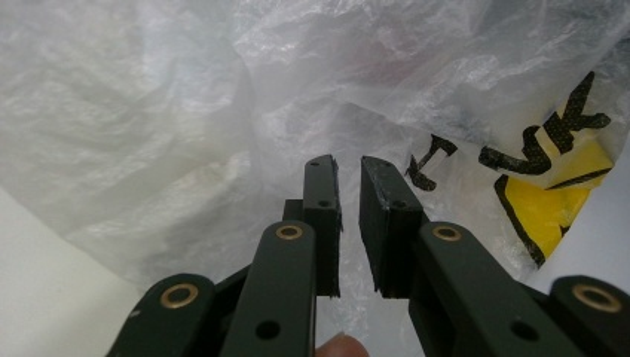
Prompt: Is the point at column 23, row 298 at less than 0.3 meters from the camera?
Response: Yes.

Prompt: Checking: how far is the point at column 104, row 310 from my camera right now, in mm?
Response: The point at column 104, row 310 appears at a camera distance of 130 millimeters.

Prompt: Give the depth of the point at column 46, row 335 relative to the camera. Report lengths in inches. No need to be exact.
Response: The distance between the lens and the point at column 46, row 335 is 5 inches.

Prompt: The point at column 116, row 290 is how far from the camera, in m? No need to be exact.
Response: In this image, the depth of the point at column 116, row 290 is roughly 0.13 meters.

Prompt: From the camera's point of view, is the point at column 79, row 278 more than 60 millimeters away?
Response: Yes.

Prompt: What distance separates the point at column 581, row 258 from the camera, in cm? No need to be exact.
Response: The point at column 581, row 258 appears at a camera distance of 19 centimeters.

